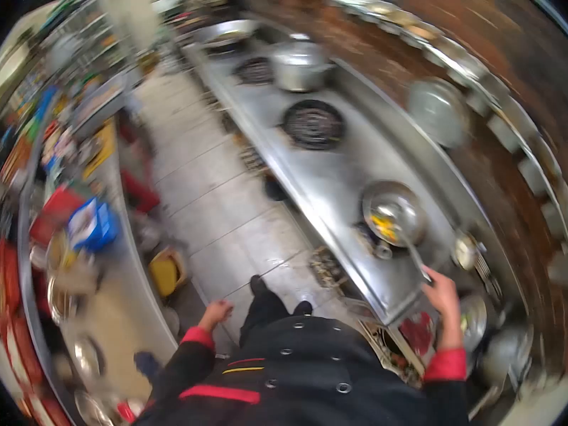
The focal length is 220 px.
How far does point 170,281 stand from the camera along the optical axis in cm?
111.1

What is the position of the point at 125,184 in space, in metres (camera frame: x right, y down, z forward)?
(-1.112, -0.197, 1.231)

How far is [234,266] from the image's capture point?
5.055 feet

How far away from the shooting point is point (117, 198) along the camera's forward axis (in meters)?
0.796

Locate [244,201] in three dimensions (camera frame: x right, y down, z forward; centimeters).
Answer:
(-31.7, -9.0, 175.4)

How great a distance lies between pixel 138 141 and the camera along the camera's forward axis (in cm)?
149.8

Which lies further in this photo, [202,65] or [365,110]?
[202,65]

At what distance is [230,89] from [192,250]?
3.716ft

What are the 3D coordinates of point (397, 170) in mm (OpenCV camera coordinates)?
(608, -229, 1047)

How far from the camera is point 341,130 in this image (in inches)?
41.19

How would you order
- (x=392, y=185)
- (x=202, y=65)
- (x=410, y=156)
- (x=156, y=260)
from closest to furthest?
1. (x=392, y=185)
2. (x=410, y=156)
3. (x=156, y=260)
4. (x=202, y=65)

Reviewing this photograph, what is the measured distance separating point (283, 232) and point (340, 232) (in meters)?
0.862

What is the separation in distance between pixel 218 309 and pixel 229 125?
4.006 feet

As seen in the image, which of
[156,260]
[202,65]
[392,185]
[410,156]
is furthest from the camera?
[202,65]

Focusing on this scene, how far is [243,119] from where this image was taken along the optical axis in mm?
1039

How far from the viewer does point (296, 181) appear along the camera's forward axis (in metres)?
0.925

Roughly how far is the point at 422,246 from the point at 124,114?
2.194 meters

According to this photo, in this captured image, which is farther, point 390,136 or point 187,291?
point 187,291

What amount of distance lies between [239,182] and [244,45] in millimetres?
1153

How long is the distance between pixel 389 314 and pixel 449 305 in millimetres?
367

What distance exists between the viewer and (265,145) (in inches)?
37.90

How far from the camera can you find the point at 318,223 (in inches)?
32.44
